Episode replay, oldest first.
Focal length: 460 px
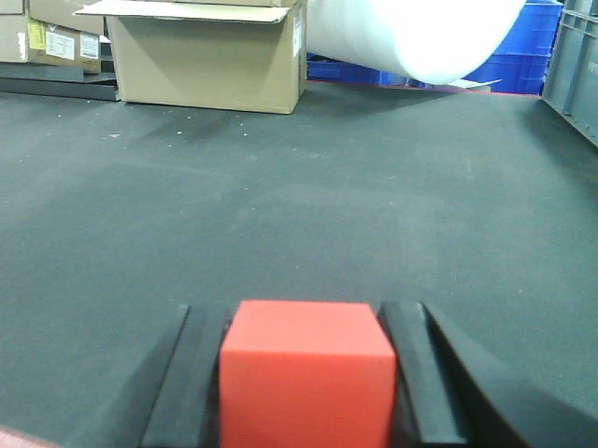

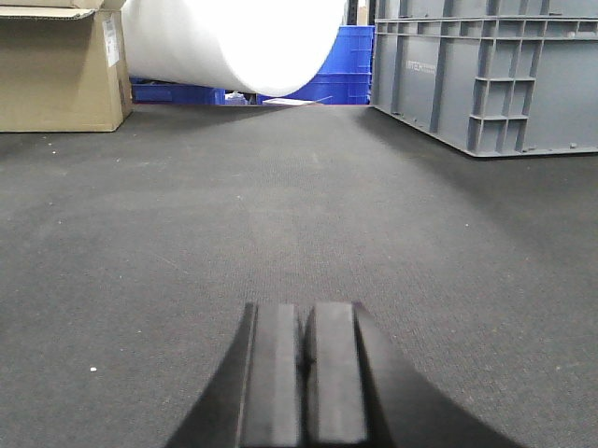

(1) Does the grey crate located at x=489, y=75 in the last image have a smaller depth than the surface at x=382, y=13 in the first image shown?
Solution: yes
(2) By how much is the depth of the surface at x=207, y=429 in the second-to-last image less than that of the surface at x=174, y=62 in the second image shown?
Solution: 1048 millimetres
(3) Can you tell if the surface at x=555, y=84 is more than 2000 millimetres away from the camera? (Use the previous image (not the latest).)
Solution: no
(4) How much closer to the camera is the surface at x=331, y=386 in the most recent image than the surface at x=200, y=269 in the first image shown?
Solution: 488 millimetres
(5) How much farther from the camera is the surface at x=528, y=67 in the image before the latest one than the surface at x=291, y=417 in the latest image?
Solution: 1352 millimetres
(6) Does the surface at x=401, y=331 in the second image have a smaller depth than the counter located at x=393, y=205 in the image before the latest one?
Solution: yes
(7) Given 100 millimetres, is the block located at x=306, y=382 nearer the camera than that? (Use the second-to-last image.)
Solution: yes
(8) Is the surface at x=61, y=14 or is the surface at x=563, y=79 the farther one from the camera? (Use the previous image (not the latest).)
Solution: the surface at x=61, y=14
